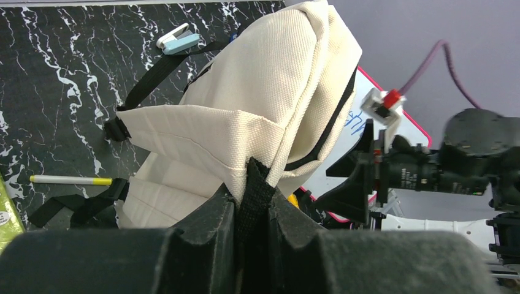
Estimate the offset from the camera to the white-blue stapler in m, expressed along x right, y down, z forward.
(-0.185, -0.268, 0.642)

